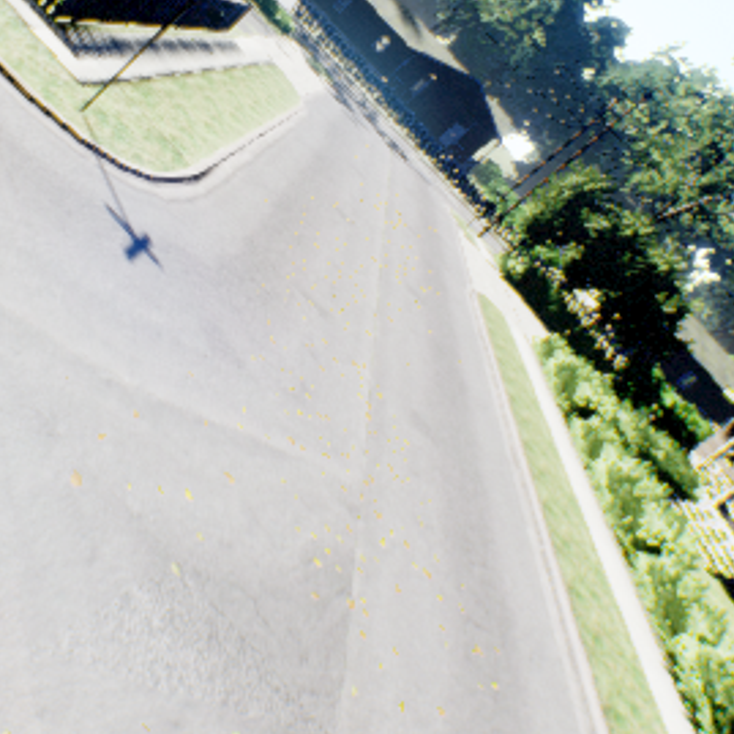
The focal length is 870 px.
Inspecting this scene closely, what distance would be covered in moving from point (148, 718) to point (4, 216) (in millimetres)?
4694

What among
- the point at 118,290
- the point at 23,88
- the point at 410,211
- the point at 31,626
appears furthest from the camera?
the point at 410,211

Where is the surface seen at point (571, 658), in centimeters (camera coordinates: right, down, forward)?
(275, 388, 1407)

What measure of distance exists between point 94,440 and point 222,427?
2.18 meters

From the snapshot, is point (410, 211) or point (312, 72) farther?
point (312, 72)

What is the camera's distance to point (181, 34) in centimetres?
2067

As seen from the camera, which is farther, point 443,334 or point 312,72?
point 312,72

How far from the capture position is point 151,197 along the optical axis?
1179cm

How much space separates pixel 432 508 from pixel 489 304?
20.4 meters

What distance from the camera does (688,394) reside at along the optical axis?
79.6 metres

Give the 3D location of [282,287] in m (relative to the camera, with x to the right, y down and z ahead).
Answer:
(-1.40, -1.34, 14.16)

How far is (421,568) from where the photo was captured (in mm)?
11452

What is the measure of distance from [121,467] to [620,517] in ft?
56.8

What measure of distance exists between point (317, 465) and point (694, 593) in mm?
11617

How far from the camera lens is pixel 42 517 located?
6.21 meters

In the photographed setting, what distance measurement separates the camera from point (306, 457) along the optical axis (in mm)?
10668

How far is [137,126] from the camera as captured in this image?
13.0 m

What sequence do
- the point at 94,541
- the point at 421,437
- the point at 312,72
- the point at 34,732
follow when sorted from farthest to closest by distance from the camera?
the point at 312,72 > the point at 421,437 > the point at 94,541 > the point at 34,732

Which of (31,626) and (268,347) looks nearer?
(31,626)

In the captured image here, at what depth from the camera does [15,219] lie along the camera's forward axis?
27.2 ft

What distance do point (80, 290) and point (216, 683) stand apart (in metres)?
3.83

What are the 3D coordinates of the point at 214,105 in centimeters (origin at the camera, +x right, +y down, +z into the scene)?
(-338, -579, 1835)

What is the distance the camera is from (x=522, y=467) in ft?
63.7
